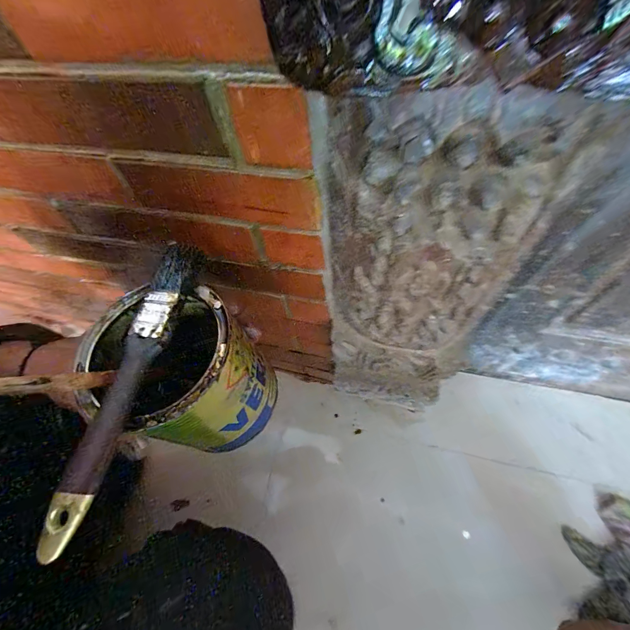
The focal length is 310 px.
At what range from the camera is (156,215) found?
324 mm

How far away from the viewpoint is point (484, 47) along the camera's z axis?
0.339 ft

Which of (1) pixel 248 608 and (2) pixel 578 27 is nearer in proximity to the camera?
(2) pixel 578 27

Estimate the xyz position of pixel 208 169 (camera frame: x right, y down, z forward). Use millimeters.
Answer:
(-87, -119, 257)

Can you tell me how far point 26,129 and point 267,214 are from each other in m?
0.218

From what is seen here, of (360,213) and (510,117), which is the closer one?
(510,117)

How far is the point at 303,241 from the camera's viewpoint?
0.305 meters

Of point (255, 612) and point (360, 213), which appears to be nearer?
point (360, 213)

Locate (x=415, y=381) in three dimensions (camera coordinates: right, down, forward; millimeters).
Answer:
(165, 109, 514)

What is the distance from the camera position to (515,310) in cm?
45.9

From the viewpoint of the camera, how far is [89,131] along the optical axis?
0.259 metres

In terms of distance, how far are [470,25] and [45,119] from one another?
323 millimetres

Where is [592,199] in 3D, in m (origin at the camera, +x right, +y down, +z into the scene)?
(0.262, -0.109, 0.298)

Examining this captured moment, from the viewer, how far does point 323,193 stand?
0.250 m

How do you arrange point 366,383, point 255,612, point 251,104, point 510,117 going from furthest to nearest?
point 366,383 → point 255,612 → point 251,104 → point 510,117

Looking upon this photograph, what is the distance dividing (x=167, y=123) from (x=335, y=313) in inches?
10.50

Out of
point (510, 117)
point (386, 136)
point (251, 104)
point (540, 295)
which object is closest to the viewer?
point (510, 117)

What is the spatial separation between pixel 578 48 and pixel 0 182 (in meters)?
0.500

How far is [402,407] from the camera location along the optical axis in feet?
2.067

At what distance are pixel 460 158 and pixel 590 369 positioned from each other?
569 mm

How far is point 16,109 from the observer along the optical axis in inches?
10.13

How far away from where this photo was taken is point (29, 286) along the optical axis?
0.619m

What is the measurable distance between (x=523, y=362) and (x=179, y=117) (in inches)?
24.78
